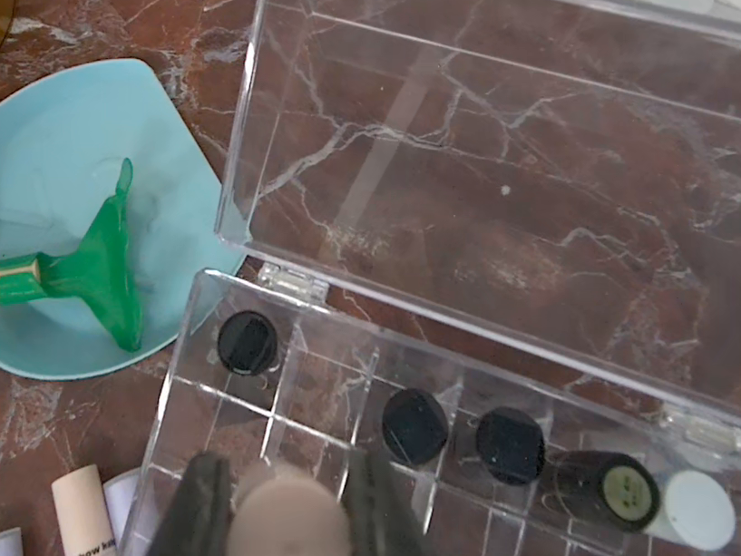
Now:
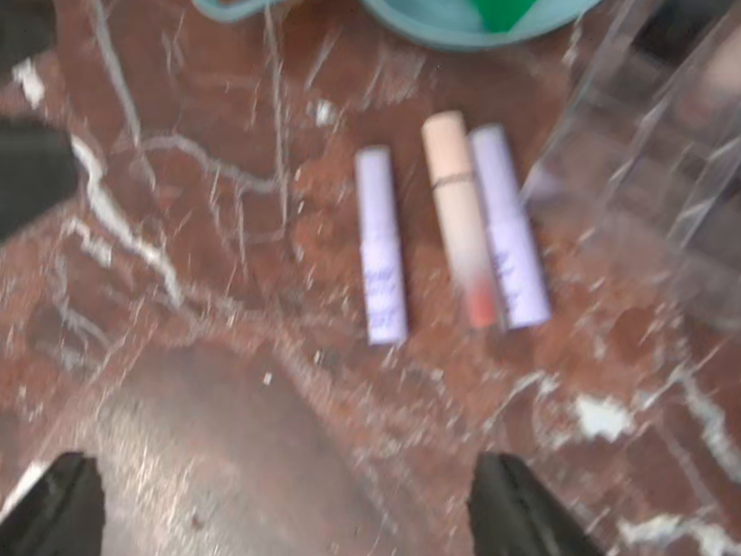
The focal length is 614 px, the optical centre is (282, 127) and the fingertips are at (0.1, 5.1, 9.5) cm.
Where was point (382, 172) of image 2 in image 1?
out of view
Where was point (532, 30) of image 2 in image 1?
[162, 340]
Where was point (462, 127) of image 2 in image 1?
[95, 484]
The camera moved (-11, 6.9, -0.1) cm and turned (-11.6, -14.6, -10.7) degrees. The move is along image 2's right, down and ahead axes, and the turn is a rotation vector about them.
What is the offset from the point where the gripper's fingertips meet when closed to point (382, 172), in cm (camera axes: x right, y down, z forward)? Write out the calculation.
Same point in image 1: out of view, so can't triangulate
Depth ≈ 28.7 cm
Right of the camera = (x - centre x) · depth / focal length = (382 - 282) · 28.7 / 614 = 4.7 cm
Down from the camera = (y - centre y) · depth / focal length = (172 - 127) · 28.7 / 614 = 2.1 cm
From the fingertips = (right, down, depth) - fingertips = (4.7, 2.1, 28.7) - (0.1, 5.1, 9.5) = (4.6, -3.0, 19.2) cm
Between the fingers? no
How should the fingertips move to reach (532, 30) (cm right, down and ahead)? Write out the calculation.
Same point in image 1: (162, 340)
Lens distortion: small
Without the rotation = (162, 340) rotated by (11.6, 14.6, 10.7) degrees = (298, 195)
Parallax in x = 298 - 532 = -234 px
Pixels from centre = 298 - 282 = 16 px
Depth = (focal length · move right - pixels from centre · move ahead) / parallax = (614 · (-11) - 16 · (-0.1)) / (-234) = (-6754 - (-1.6)) / (-234) = -6752.4 / (-234) = 28.9 cm
Right of the camera ≈ 11.8 cm
Down from the camera ≈ -4.3 cm
From the fingertips = (right, down, depth) - fingertips = (11.8, -4.3, 28.9) - (0.1, 5.1, 9.5) = (11.7, -9.4, 19.4) cm
Between the fingers? no
